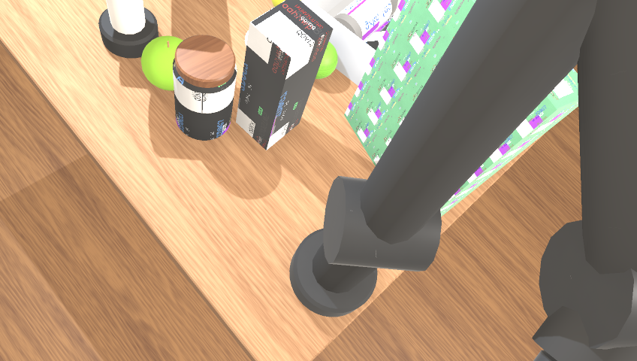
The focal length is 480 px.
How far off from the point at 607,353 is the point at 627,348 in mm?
12

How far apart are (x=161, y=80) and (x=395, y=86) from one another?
0.309m

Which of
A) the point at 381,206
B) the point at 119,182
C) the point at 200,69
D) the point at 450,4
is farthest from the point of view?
the point at 119,182

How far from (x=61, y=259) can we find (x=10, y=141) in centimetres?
39.6

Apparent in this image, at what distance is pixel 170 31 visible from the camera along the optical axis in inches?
28.63

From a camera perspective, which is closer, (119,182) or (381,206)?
(381,206)

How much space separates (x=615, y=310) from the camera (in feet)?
0.922

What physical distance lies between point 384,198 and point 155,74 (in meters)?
0.403

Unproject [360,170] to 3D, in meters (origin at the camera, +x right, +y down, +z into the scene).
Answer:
(0.062, -0.015, 0.698)

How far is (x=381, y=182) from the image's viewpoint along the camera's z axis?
1.211ft

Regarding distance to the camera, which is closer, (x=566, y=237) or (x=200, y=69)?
(x=566, y=237)

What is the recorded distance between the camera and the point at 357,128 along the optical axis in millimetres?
711

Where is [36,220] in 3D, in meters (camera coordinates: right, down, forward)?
(-0.761, 0.108, 1.284)

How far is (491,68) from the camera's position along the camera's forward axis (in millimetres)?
248

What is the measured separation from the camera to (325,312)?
0.571m

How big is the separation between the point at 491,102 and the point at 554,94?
0.628 ft

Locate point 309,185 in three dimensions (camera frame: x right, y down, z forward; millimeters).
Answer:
(-12, 7, 667)

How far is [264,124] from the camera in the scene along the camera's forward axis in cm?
62.9

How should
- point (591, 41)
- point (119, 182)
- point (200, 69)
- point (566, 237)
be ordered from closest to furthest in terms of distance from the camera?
point (591, 41), point (566, 237), point (200, 69), point (119, 182)

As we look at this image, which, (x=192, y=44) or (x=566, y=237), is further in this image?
(x=192, y=44)

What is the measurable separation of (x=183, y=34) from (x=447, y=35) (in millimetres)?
424

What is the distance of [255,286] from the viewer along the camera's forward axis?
58.9 centimetres

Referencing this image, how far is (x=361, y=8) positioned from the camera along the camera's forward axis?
29.74 inches
